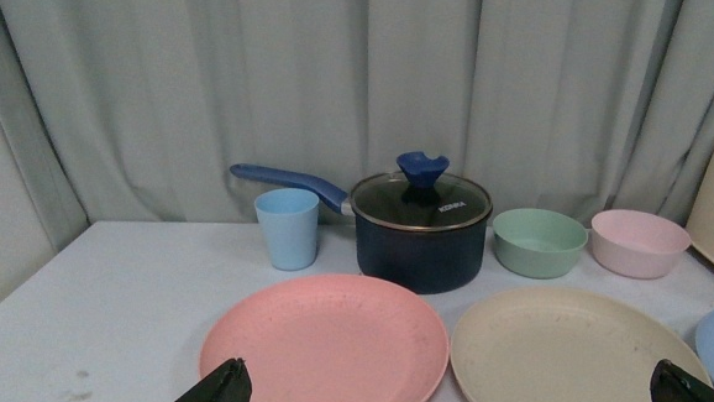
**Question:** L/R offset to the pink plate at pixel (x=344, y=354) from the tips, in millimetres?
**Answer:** 58 millimetres to the left.

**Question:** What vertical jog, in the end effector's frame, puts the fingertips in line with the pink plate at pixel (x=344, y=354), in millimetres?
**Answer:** 253 millimetres down.

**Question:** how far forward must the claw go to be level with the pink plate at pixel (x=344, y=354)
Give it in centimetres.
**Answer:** 29.5 centimetres.

